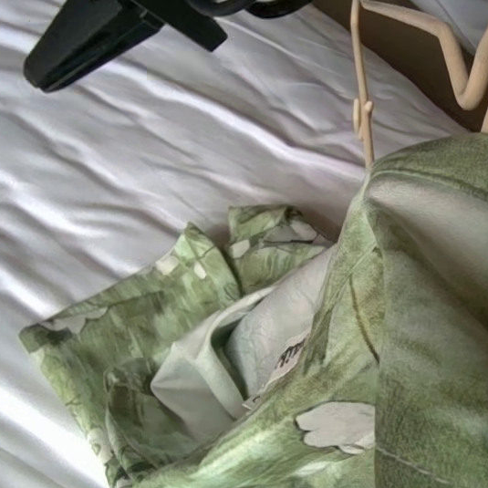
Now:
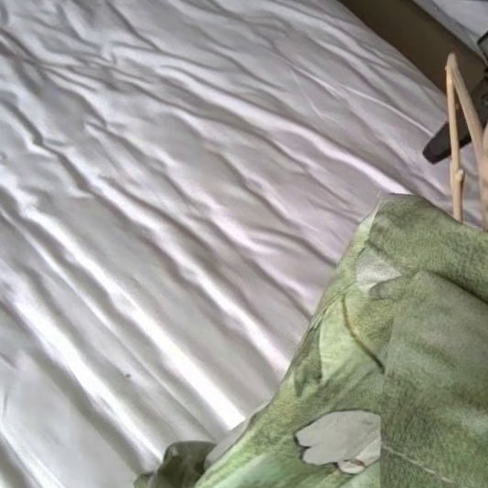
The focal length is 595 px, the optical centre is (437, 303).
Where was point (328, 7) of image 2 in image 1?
out of view
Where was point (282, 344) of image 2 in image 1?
hidden
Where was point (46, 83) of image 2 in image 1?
out of view
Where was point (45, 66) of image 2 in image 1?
out of view
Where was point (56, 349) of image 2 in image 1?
out of view
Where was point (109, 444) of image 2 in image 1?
out of view
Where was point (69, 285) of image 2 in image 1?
out of view
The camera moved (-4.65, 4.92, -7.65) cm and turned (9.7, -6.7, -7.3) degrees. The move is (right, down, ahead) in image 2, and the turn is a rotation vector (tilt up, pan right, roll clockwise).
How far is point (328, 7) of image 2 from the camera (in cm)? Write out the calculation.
Match in image 1: out of view, so can't triangulate
Estimated depth ≈ 86.4 cm
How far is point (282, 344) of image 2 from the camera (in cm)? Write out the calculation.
Match in image 1: hidden, so can't triangulate
Estimated depth ≈ 53.9 cm
